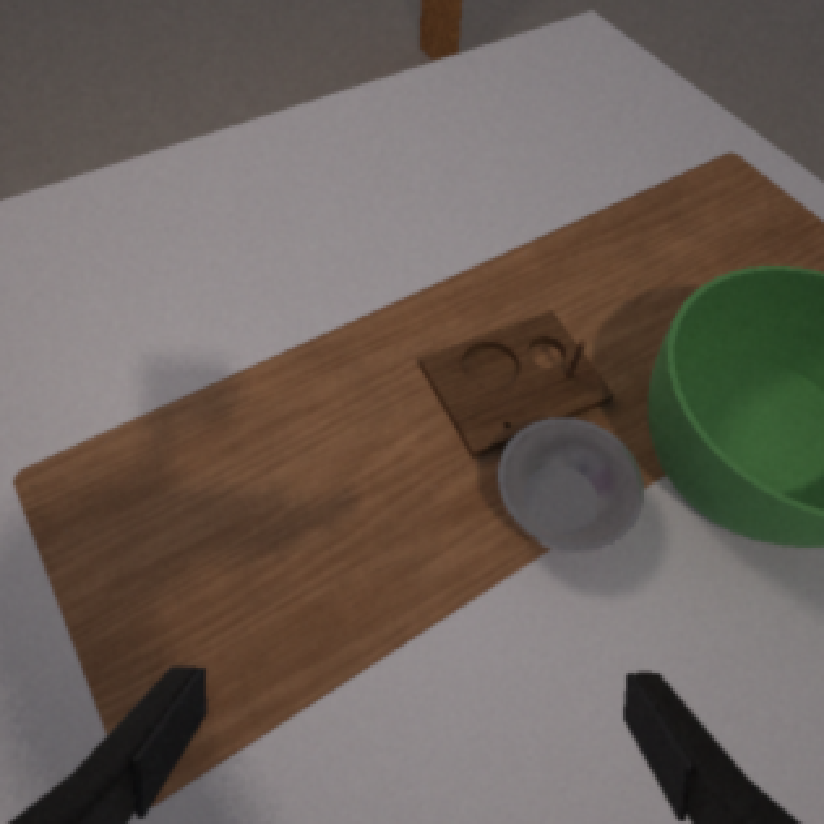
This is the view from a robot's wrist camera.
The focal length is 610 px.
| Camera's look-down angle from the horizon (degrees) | 57 |
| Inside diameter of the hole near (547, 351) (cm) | 2.8 |
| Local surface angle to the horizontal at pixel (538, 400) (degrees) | 0 |
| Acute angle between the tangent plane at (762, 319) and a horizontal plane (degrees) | 77 |
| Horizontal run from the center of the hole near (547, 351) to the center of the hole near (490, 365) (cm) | 4.5 |
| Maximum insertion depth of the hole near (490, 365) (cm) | 0.7 |
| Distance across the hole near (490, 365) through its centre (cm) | 4.3 |
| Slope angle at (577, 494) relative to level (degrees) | 1 |
